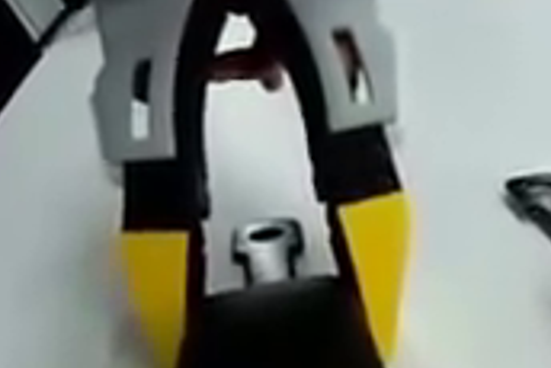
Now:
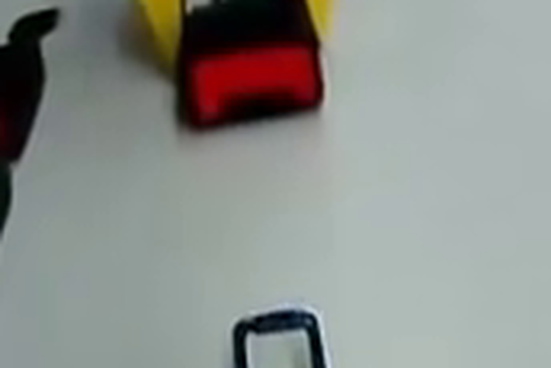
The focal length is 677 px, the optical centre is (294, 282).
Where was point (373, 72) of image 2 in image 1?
out of view
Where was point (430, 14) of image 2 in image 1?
out of view
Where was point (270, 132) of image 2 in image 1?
out of view
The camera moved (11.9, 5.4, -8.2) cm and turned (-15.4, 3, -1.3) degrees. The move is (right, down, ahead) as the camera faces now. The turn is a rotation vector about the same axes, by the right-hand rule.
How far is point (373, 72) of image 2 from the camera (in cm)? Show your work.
In image 1: out of view, so can't triangulate
Depth ≈ 25.9 cm
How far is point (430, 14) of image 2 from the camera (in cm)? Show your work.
In image 1: out of view, so can't triangulate
Depth ≈ 29.4 cm
